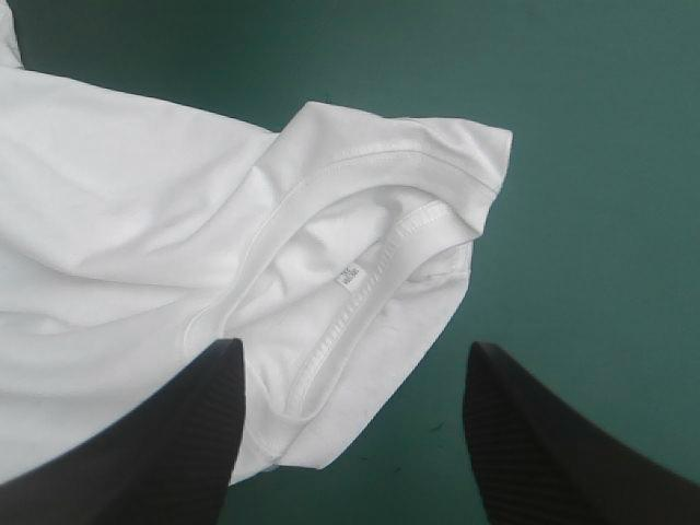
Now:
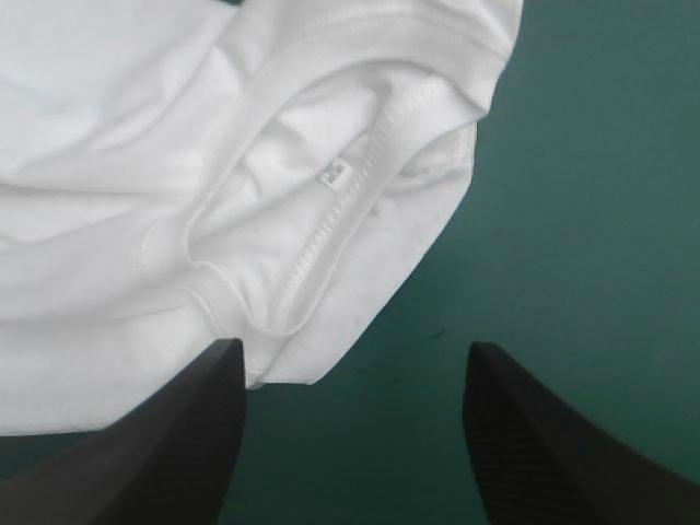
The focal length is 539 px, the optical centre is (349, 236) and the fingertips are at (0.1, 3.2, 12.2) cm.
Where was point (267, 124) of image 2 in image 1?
[295, 233]
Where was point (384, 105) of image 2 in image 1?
[394, 222]
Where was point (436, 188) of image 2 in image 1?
[438, 293]
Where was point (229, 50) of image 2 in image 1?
[266, 171]
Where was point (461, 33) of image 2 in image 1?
[459, 168]
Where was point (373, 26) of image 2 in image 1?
[388, 159]
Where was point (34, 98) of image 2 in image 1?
[97, 202]
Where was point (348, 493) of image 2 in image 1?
out of view
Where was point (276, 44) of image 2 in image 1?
[306, 168]
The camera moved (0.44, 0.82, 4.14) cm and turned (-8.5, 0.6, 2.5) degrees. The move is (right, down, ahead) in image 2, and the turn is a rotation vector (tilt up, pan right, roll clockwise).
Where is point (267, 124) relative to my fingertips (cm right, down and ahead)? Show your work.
Same point in image 1: (295, 233)
Lens distortion: small
Corrected for the turn = (295, 233) rotated by (8.5, -0.6, -2.5) degrees = (287, 155)
Disparity in y = 155 − 124 = 31 px
Pixels from centre = 155 − 236 = -81 px
Depth = (focal length × move down − pixels from centre × move ahead) / disparity = (539 × 0.82 − (-81) × 4.14) / 31 = (441.98 − (-335.34)) / 31 = 777.32 / 31 = 25.1 cm
Right of the camera = (x − centre x) × depth / focal length = (267 − 349) × 25.1 / 539 = -3.8 cm
Down from the camera = (y − centre y) × depth / focal length = (124 − 236) × 25.1 / 539 = -5.2 cm
Offset = (right, down, depth) − fingertips = (-3.8, -5.2, 25.1) − (0.1, 3.2, 12.2) = (-3.9, -8.4, 12.9) cm
Would the fingertips close on that exact spot? no
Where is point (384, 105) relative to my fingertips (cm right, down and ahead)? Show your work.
Same point in image 1: (394, 222)
Lens distortion: small
Corrected for the turn = (394, 222) rotated by (8.5, -0.6, -2.5) degrees = (387, 139)
Disparity in y = 139 − 105 = 34 px
Pixels from centre = 139 − 236 = -97 px
Depth = (focal length × move down − pixels from centre × move ahead) / disparity = (539 × 0.82 − (-97) × 4.14) / 34 = (441.98 − (-401.58)) / 34 = 843.56 / 34 = 24.8 cm
Right of the camera = (x − centre x) × depth / focal length = (384 − 349) × 24.8 / 539 = 1.6 cm
Down from the camera = (y − centre y) × depth / focal length = (105 − 236) × 24.8 / 539 = -6.0 cm
Offset = (right, down, depth) − fingertips = (1.6, -6.0, 24.8) − (0.1, 3.2, 12.2) = (1.5, -9.2, 12.6) cm
Would the fingertips close on that exact spot? no
